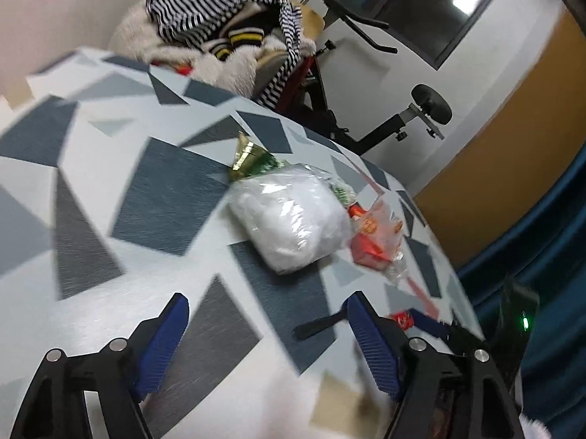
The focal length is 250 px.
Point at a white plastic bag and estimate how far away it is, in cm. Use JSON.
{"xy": [294, 219], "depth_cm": 20.5}
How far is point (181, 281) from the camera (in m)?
0.18
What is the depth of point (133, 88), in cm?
30.5
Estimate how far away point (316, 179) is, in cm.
23.1
